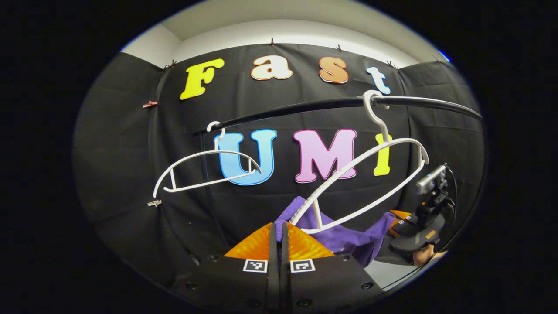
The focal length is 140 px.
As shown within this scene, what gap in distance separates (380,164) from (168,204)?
56.25 inches

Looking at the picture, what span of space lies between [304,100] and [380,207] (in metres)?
0.938

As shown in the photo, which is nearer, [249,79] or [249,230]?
[249,79]

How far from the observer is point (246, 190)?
28.21 inches

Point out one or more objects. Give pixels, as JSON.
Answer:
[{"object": "purple garment", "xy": [344, 240]}]

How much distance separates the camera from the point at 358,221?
2.414 feet

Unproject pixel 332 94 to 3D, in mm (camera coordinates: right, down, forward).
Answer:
(307, -424, 674)

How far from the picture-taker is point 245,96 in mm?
657

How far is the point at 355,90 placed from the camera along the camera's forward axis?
0.668 meters

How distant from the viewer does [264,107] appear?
0.673m

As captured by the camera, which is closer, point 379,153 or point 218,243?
point 379,153

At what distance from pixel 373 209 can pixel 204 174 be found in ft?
3.297

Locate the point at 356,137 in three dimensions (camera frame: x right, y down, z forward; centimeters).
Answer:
(44.5, -15.0, 69.7)

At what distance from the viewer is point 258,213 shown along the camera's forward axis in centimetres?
73.3

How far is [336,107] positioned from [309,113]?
0.528 m

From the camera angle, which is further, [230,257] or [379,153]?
[379,153]

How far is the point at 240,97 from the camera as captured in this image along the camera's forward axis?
0.656 meters

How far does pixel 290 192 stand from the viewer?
0.720m
